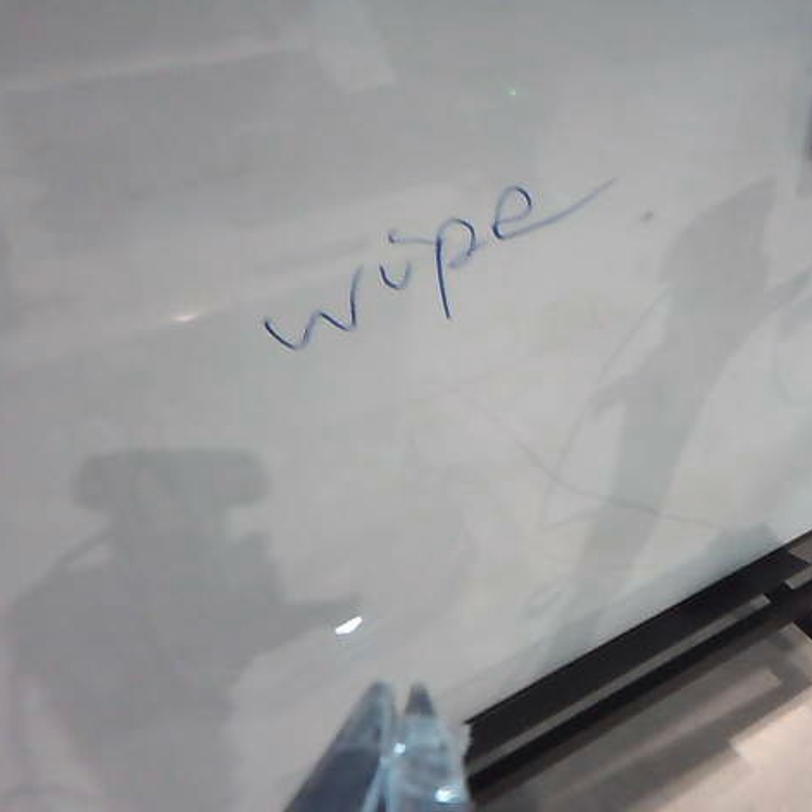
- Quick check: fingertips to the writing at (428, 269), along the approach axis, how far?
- roughly 340 mm
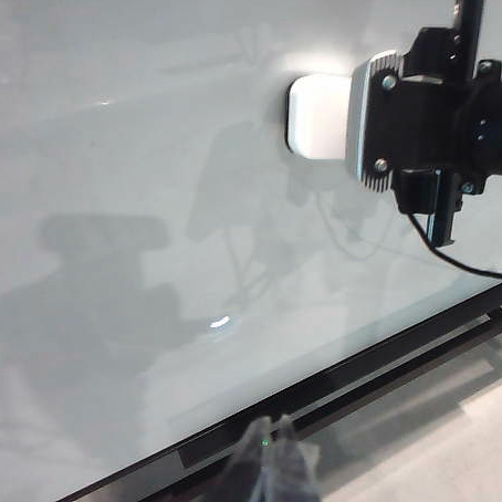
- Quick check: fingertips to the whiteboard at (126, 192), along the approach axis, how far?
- roughly 268 mm
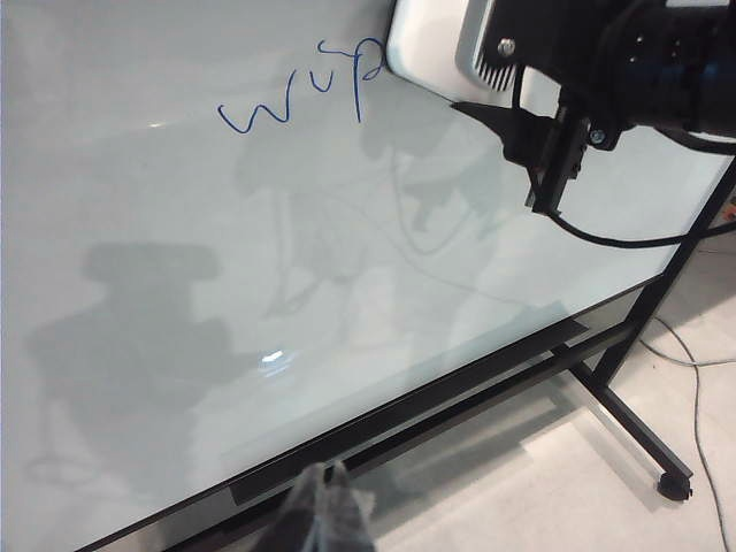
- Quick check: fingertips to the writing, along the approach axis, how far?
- roughly 304 mm
